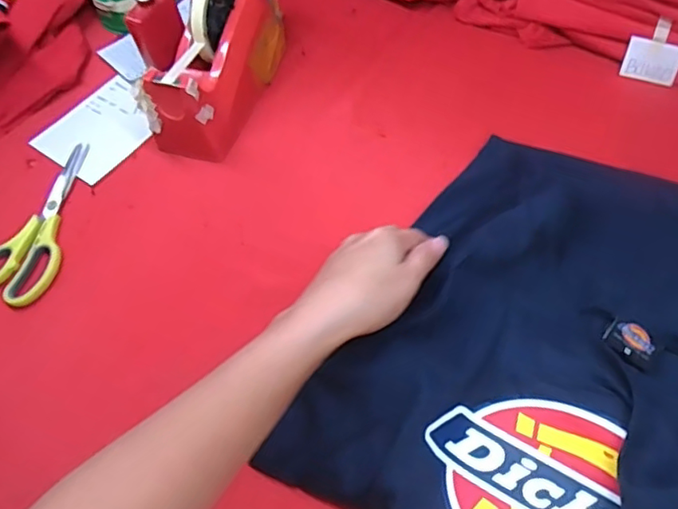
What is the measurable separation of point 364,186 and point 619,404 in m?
0.316

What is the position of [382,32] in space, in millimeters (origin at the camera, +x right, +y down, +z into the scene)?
(54, -267, 689)

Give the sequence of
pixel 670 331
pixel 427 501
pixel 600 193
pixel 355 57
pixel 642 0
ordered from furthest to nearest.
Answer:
pixel 355 57 > pixel 642 0 > pixel 600 193 > pixel 670 331 > pixel 427 501

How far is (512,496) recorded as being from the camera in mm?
406

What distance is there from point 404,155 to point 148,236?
0.271 meters

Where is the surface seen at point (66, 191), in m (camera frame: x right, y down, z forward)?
(-0.274, -0.064, 0.602)

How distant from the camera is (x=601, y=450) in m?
0.411

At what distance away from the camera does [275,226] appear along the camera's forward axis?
590 mm

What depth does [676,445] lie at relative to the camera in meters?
0.388

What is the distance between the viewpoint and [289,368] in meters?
0.354

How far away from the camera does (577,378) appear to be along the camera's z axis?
435 mm

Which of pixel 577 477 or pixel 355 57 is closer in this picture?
pixel 577 477

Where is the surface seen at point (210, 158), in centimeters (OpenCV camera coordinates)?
(-13.0, -9.9, 59.9)

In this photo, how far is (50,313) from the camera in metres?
0.537

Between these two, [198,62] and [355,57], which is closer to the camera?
[198,62]

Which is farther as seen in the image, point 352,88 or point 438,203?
point 352,88

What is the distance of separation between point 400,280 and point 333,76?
1.142 ft

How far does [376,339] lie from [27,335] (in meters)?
0.322

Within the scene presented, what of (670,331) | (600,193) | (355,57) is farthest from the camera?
(355,57)

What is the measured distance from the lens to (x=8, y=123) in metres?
0.665

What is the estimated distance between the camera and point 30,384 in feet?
1.695

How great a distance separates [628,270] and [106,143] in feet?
1.752

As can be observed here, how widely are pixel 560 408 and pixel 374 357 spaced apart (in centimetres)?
14.8
